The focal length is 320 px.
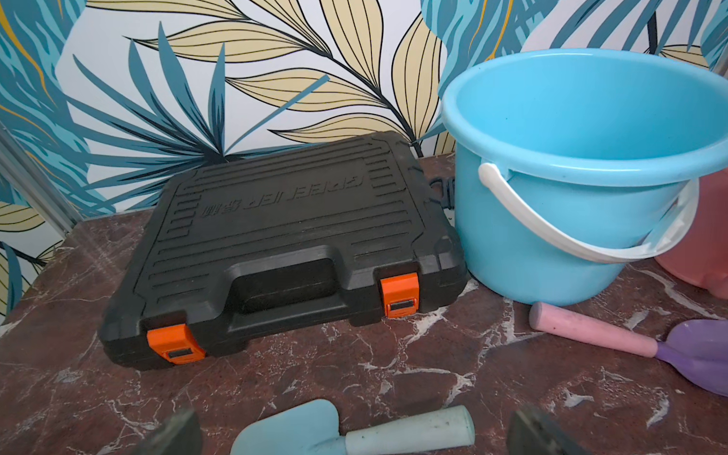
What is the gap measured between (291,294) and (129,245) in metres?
0.332

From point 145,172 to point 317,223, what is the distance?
0.400m

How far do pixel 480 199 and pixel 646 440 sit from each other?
220 mm

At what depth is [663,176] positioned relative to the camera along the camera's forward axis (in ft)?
0.667

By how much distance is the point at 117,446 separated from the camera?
290 mm

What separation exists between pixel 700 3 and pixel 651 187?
536mm

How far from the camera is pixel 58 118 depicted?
1.613 feet

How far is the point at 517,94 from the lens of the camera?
14.72 inches

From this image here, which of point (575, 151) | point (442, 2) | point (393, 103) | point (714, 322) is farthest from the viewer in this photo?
point (393, 103)

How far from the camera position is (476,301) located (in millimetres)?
362

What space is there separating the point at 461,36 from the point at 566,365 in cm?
44.6

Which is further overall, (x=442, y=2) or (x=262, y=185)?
(x=442, y=2)

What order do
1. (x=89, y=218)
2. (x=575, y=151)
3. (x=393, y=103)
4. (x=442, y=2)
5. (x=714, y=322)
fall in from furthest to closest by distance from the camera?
(x=89, y=218), (x=393, y=103), (x=442, y=2), (x=575, y=151), (x=714, y=322)

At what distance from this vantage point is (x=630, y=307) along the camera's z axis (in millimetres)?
340

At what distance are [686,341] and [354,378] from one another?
307 mm

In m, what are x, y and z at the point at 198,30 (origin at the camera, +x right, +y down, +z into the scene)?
(-0.234, -0.259, 0.452)

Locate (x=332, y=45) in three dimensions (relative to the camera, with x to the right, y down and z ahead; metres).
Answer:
(-0.049, -0.254, 0.488)

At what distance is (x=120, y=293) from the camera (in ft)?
1.041

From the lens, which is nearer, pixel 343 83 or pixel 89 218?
pixel 343 83

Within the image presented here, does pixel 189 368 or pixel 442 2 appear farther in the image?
pixel 442 2

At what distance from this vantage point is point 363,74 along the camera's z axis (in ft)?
1.702

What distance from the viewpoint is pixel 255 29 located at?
461mm

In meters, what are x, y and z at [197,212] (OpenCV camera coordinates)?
(-0.214, -0.018, 0.406)
